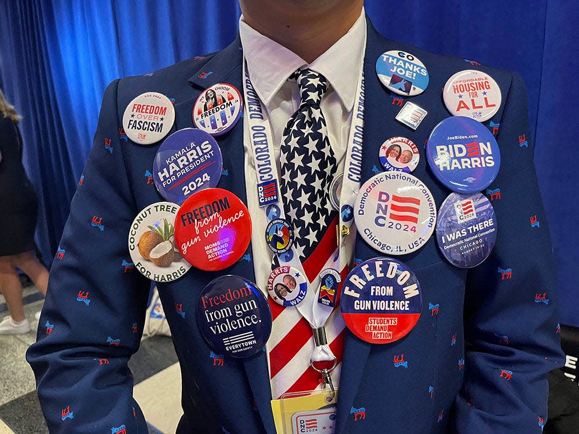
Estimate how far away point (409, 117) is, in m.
0.643
